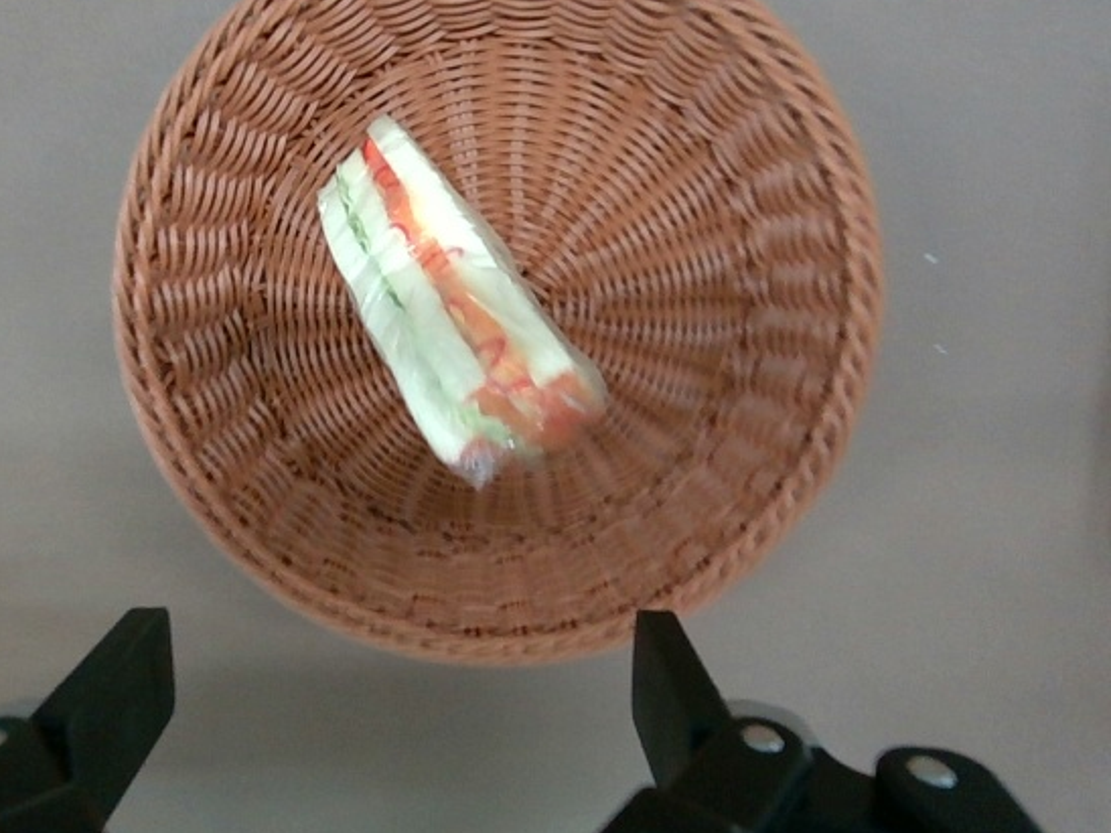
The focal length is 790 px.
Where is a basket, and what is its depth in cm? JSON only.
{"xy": [219, 400], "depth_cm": 33.1}
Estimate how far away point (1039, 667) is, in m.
0.398
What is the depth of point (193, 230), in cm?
30.8
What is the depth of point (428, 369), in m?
0.240
